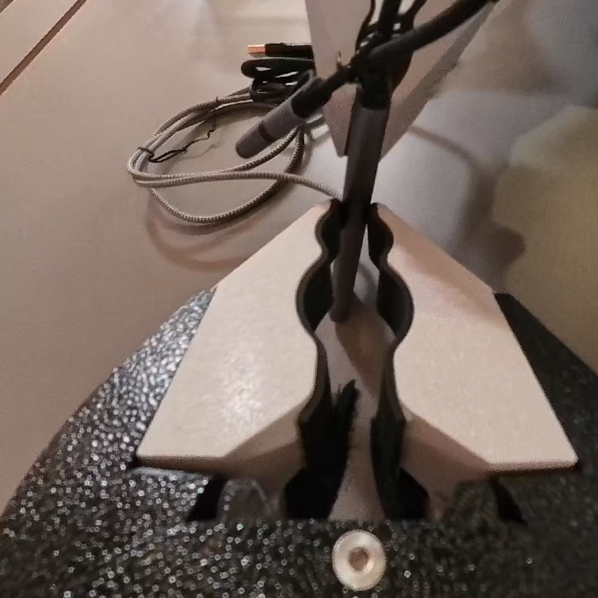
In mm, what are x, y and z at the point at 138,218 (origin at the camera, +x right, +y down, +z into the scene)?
(-95, -51, 281)

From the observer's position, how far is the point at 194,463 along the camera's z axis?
0.069 m

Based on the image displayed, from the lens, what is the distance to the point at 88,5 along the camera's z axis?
1.686 ft

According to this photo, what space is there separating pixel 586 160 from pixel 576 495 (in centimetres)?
17.7

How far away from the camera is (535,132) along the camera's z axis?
19.8 centimetres

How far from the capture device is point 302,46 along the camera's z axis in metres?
0.276

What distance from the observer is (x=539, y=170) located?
0.188 metres

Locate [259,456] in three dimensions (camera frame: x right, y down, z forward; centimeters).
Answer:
(-0.5, 2.2, 6.9)

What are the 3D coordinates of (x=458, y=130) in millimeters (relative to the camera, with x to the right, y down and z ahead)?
(85, -90, 218)

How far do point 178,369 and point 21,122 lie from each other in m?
0.430

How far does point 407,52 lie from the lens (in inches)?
3.64

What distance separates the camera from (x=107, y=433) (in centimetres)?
7.3

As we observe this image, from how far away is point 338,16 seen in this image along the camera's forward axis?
5.15 inches

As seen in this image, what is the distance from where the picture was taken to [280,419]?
72mm
